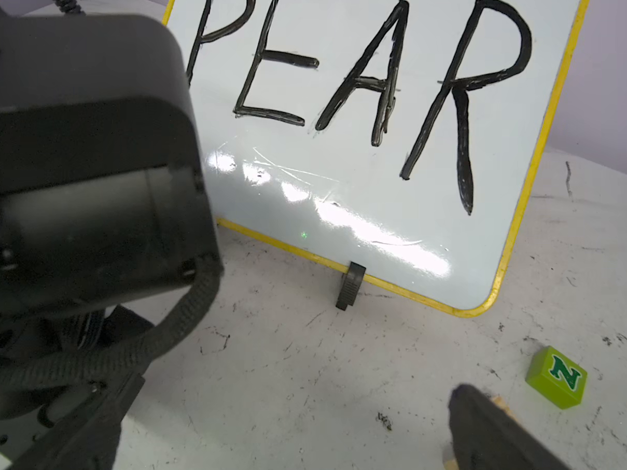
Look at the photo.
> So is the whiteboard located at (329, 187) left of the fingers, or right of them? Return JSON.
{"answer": "right"}
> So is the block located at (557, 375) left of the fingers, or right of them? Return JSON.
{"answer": "right"}
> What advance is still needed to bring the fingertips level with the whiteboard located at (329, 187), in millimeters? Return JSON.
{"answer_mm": 214}
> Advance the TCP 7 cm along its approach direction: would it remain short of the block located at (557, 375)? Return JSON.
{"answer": true}
